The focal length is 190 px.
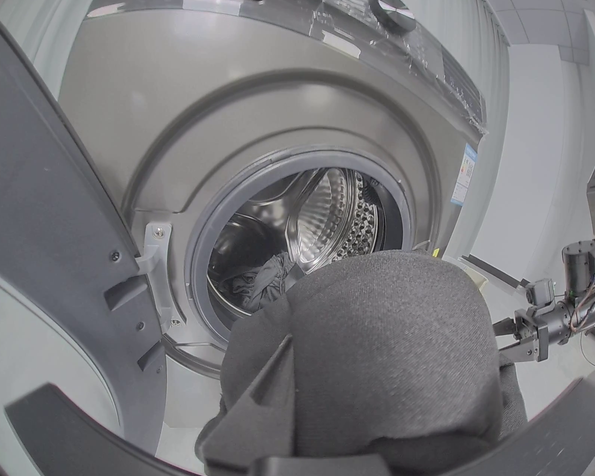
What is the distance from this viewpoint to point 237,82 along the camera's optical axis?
0.125 meters

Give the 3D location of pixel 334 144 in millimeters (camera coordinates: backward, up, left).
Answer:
(-180, 94, -36)

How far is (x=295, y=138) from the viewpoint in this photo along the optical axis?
0.167 meters

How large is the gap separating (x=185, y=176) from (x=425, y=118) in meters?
0.284

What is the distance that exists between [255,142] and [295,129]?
0.130 feet

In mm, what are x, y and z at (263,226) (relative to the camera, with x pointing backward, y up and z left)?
(-494, 30, 88)

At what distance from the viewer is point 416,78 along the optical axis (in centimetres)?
16.2

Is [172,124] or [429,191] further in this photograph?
[429,191]

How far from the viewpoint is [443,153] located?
9.01 inches

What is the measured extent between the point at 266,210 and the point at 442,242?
0.404 m

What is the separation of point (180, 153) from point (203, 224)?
0.066m

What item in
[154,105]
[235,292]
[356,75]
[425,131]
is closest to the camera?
[154,105]

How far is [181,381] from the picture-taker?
0.769 feet

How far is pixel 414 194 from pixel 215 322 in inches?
12.64

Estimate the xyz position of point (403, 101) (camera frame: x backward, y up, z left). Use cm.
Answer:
(-17.4, 15.8, -12.1)

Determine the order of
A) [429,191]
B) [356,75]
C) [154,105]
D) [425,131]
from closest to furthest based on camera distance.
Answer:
[154,105]
[356,75]
[425,131]
[429,191]

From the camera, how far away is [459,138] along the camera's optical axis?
22.9 centimetres

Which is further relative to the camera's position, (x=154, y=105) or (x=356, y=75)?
(x=356, y=75)

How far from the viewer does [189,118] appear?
0.127 meters

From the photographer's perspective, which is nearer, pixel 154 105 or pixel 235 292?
pixel 154 105

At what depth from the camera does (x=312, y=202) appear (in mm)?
530

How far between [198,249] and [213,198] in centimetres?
5.2

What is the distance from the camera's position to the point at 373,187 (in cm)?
25.5
